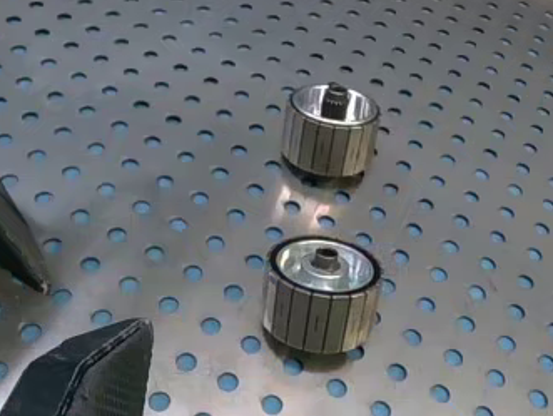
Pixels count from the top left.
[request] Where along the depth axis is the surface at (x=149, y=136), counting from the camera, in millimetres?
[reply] 264 millimeters
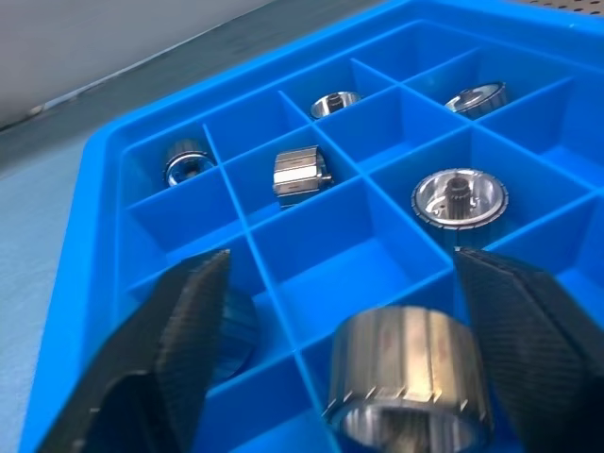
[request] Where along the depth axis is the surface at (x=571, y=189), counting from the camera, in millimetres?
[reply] 120 millimeters
